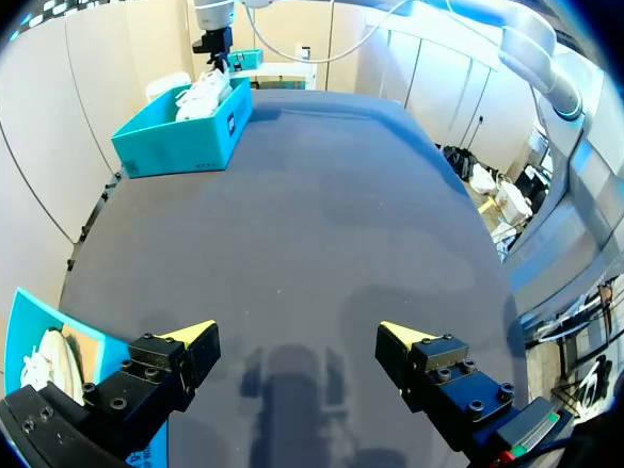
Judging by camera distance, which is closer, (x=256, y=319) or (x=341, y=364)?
(x=341, y=364)

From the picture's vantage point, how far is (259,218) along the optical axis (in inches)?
15.75

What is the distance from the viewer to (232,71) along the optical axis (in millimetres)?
1405

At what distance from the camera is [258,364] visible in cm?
25.1

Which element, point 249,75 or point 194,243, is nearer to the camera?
point 194,243

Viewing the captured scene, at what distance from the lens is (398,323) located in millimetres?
299

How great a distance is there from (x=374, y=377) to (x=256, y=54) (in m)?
2.02

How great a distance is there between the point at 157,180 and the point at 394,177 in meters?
0.58

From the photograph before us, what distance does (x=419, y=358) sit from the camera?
6.6 centimetres

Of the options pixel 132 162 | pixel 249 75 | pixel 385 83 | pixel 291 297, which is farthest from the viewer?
pixel 385 83

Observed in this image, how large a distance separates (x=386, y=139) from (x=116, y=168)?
2.37 m

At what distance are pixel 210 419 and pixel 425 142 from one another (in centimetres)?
90.2

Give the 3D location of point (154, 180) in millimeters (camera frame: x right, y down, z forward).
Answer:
(-392, -137, 453)

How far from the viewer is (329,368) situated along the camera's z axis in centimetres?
25.6

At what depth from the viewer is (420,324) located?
0.30 m

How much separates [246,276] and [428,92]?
2.38 meters

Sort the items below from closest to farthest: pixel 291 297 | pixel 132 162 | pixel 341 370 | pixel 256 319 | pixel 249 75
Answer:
1. pixel 341 370
2. pixel 256 319
3. pixel 291 297
4. pixel 132 162
5. pixel 249 75

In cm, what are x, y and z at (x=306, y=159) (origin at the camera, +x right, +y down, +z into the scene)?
(-1.2, -18.0, 52.4)

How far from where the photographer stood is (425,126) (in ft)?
6.62

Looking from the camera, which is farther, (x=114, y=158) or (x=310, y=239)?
(x=114, y=158)

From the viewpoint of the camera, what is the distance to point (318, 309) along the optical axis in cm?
30.7

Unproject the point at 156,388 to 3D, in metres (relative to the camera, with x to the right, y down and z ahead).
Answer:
(-0.047, 0.047, 0.044)

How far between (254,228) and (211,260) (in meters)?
0.09
